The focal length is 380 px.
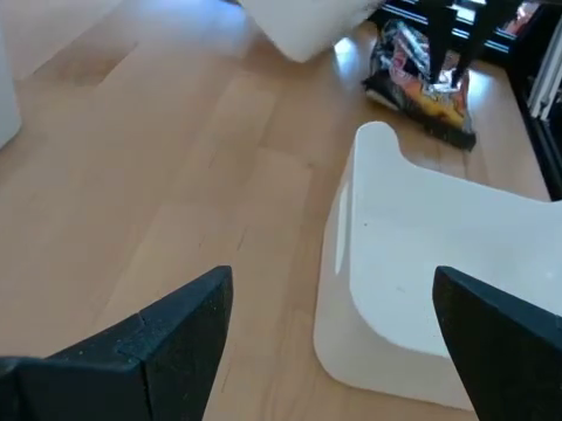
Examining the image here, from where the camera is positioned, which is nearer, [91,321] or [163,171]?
[91,321]

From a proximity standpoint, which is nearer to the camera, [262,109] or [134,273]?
[134,273]

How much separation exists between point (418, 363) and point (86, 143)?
25.4 cm

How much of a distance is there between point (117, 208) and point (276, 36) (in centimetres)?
22.2

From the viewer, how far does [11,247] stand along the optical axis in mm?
215

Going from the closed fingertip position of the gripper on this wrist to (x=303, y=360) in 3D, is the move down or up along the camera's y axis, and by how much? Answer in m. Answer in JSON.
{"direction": "down", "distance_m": 0.064}

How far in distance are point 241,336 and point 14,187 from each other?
168mm

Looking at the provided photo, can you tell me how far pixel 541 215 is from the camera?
26.1 centimetres

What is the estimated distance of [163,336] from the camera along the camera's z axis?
0.066 meters

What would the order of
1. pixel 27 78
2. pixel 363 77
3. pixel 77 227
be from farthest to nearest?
1. pixel 363 77
2. pixel 27 78
3. pixel 77 227

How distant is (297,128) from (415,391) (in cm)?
22.7

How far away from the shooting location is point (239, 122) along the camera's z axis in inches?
12.74

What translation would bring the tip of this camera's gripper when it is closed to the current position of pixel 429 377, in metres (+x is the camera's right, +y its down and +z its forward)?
(0.056, 0.059, 0.067)

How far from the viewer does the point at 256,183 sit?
0.935 ft

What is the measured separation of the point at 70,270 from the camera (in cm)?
21.4

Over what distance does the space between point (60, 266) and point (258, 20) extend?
274mm

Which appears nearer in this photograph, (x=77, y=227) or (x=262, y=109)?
(x=77, y=227)

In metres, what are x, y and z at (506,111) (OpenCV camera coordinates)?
(0.274, -0.120, 0.447)

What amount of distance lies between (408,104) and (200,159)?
0.692 feet

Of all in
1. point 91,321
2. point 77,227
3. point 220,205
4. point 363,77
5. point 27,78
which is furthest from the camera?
point 363,77

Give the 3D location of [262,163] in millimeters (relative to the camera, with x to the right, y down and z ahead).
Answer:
(-14, -37, 300)

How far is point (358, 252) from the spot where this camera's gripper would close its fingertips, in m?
0.161

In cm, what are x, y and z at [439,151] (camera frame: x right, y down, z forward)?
(15.5, -5.8, 36.4)

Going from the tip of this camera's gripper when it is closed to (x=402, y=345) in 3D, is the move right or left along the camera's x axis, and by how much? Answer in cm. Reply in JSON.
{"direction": "right", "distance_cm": 3.5}

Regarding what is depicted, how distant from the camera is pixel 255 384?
0.198 meters

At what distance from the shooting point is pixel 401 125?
14.81 inches

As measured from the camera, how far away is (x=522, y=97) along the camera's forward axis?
0.473m
